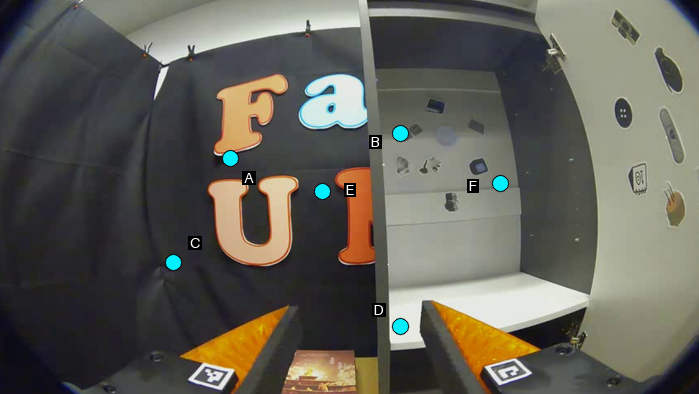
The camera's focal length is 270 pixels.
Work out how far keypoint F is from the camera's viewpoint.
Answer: Estimated at 60.1 cm.
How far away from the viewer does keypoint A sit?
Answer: That's 80.8 cm.
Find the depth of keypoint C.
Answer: Around 75.9 cm.
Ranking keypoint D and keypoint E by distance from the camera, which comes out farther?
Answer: Keypoint E is farther.
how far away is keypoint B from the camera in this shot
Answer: I'd say 63.2 cm.
